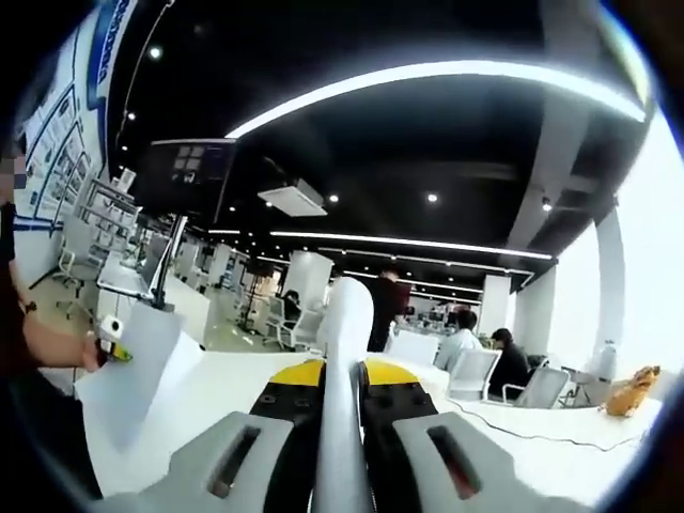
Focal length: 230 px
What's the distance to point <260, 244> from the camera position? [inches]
roughly 205.5in

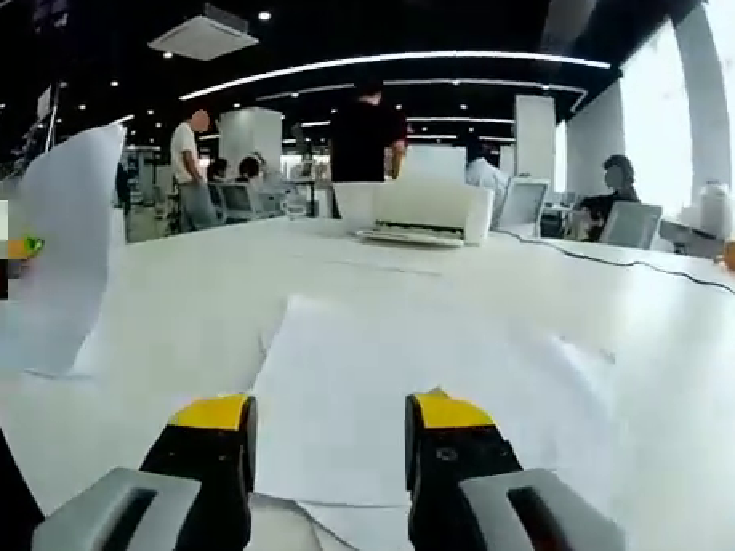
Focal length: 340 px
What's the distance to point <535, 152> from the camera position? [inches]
roughly 192.5in

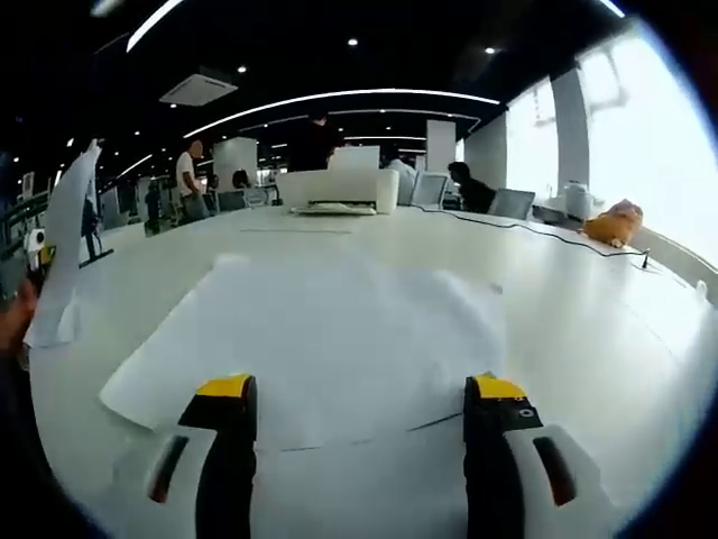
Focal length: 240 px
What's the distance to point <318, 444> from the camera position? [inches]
roughly 3.3in

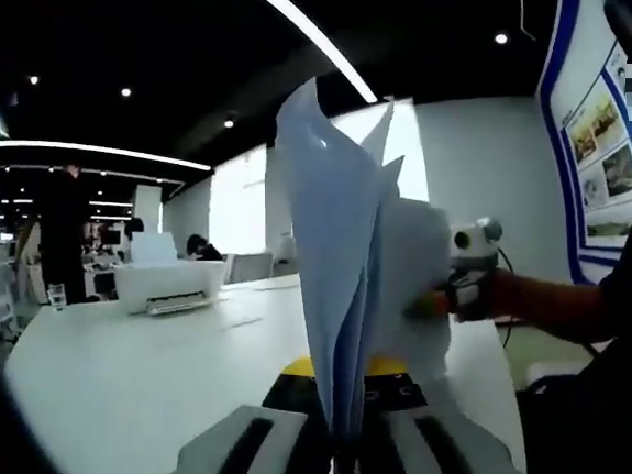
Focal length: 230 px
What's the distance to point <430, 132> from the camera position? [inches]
roughly 84.5in

